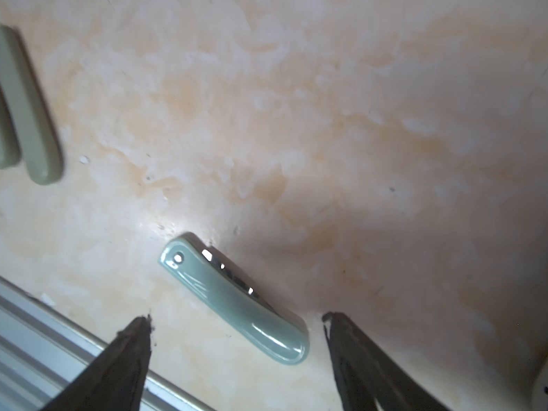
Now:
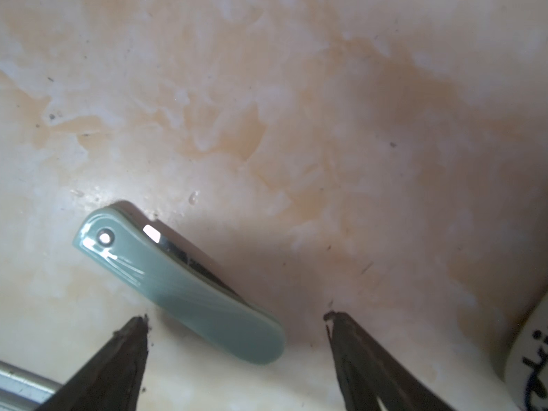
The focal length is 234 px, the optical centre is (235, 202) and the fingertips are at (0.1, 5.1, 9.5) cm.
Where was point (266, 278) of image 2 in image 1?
[292, 294]
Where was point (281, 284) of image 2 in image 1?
[305, 299]
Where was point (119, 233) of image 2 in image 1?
[187, 255]
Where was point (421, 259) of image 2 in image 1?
[430, 285]
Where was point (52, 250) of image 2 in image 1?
[143, 265]
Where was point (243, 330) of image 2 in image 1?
[274, 334]
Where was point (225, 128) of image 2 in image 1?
[258, 181]
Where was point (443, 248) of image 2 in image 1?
[451, 276]
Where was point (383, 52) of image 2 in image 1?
[377, 121]
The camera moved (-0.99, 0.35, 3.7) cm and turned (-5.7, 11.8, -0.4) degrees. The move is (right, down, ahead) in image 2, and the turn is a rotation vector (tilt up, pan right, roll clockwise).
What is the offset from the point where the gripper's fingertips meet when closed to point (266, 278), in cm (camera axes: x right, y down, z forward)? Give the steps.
Same point in image 1: (292, 294)
Lens distortion: small
With the camera's turn undone = (292, 294) rotated by (5.7, -11.8, 0.4) degrees = (241, 266)
Shift in x = 241 - 266 = -25 px
Pixels from centre = 241 - 235 = 6 px
Depth = (focal length · move right - pixels from centre · move ahead) / shift = (234 · (-0.99) - 6 · 3.7) / (-25) = (-231.66 - 22.2) / (-25) = -253.86 / (-25) = 10.2 cm
Right of the camera ≈ 1.4 cm
Down from the camera ≈ 3.1 cm
From the fingertips = (right, down, depth) - fingertips = (1.4, 3.1, 10.2) - (0.1, 5.1, 9.5) = (1.3, -2.0, 0.7) cm
Would the fingertips close on that exact spot? maybe
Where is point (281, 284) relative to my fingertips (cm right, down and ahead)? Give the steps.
Same point in image 1: (305, 299)
Lens distortion: small
With the camera's turn undone = (305, 299) rotated by (5.7, -11.8, 0.4) degrees = (253, 270)
Shift in x = 253 - 281 = -28 px
Pixels from centre = 253 - 235 = 18 px
Depth = (focal length · move right - pixels from centre · move ahead) / shift = (234 · (-0.99) - 18 · 3.7) / (-28) = (-231.66 - 66.6) / (-28) = -298.26 / (-28) = 10.7 cm
Right of the camera ≈ 2.1 cm
Down from the camera ≈ 3.5 cm
From the fingertips = (right, down, depth) - fingertips = (2.1, 3.5, 10.7) - (0.1, 5.1, 9.5) = (2.0, -1.6, 1.2) cm
Would the fingertips close on that exact spot? no
